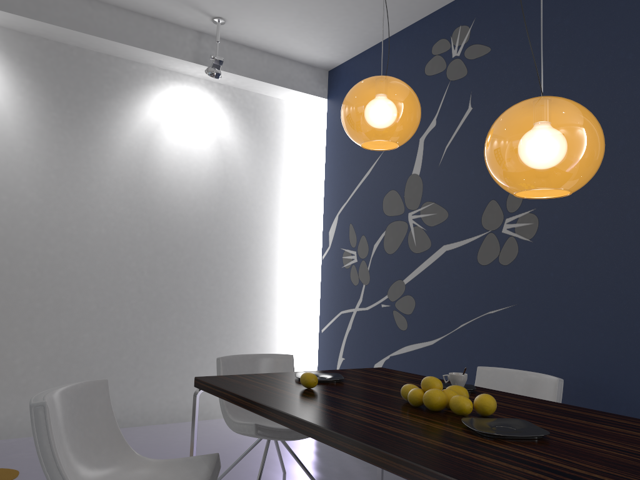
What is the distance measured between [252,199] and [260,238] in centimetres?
40

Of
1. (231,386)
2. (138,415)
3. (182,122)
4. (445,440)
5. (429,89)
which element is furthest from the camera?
(182,122)

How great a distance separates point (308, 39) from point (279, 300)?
252 cm

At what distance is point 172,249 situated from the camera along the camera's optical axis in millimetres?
5034

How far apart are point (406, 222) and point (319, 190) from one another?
5.36ft

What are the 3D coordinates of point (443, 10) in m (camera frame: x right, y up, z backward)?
(0.98, 1.82, -4.40)

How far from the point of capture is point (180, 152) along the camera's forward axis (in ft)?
16.8

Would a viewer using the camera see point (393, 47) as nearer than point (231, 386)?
No

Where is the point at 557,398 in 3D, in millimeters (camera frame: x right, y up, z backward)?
(1217, -813, -2844)

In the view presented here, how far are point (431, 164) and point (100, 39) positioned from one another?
2.88 meters

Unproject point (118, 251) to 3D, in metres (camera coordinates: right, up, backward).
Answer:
(-1.74, -0.10, -4.77)

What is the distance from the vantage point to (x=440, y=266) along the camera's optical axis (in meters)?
4.19

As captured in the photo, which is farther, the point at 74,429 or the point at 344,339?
the point at 344,339

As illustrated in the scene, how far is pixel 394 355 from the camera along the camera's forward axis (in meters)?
4.53

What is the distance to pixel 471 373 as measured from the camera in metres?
3.85

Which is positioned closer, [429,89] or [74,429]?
[74,429]

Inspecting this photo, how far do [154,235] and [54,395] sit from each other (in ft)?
10.2

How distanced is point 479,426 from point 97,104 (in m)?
4.25

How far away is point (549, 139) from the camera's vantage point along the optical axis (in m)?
1.61

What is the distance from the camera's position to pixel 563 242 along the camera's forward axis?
3355 mm

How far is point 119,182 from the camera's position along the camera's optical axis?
15.8 ft

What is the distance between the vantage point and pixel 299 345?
225 inches

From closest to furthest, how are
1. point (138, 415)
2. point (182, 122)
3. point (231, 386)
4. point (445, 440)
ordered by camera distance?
1. point (445, 440)
2. point (231, 386)
3. point (138, 415)
4. point (182, 122)
